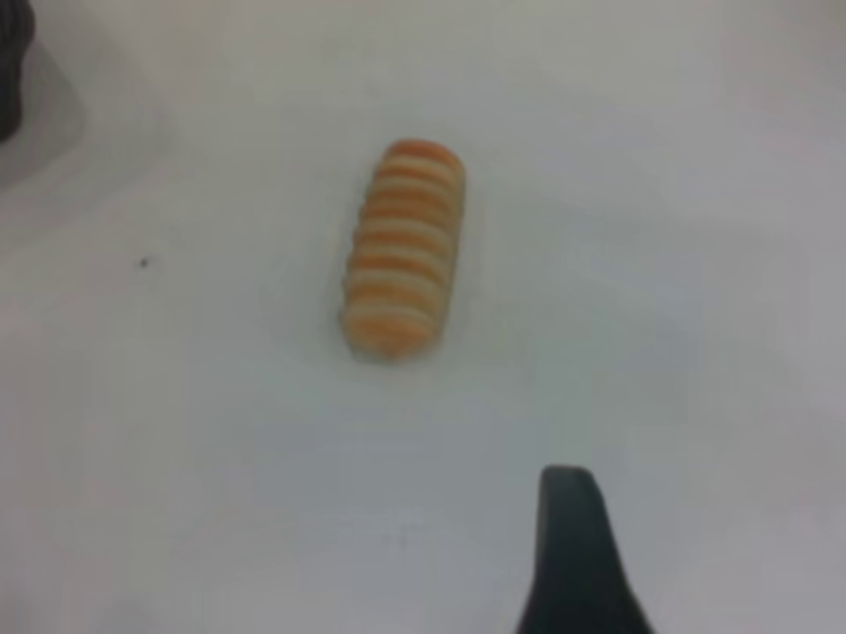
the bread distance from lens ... 0.473 m
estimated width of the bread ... 0.065 m
